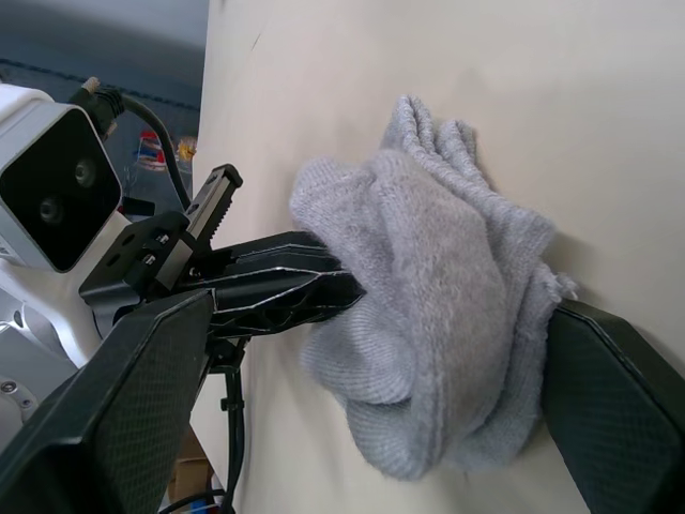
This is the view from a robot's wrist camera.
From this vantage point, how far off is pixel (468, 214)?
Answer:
From where the picture was taken, pixel (468, 214) is about 8.3 centimetres away.
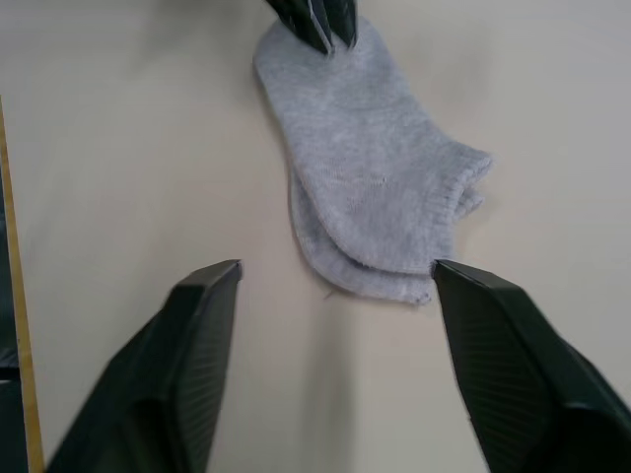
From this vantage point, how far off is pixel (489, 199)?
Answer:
From where the picture was taken, pixel (489, 199) is about 16.7 centimetres away.
